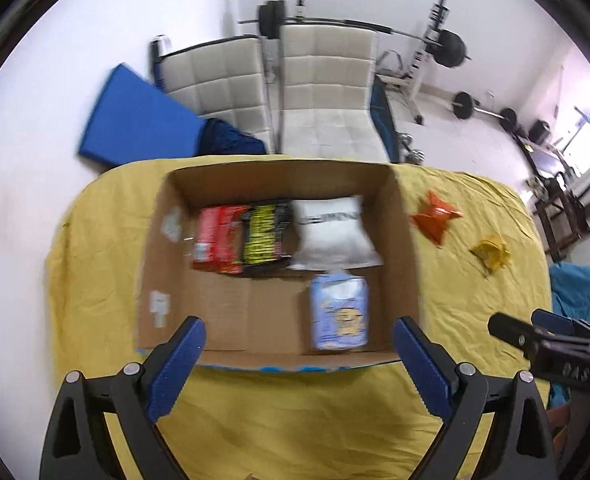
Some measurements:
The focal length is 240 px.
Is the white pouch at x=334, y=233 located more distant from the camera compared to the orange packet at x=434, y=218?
No.
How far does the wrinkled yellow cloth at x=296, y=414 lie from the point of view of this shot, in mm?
280 millimetres.
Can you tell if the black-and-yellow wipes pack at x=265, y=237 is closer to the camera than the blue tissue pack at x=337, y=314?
No.
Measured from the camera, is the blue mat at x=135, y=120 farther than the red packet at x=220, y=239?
Yes.
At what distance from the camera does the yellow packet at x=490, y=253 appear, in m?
0.354 metres.
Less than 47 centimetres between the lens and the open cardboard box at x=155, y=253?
Yes.
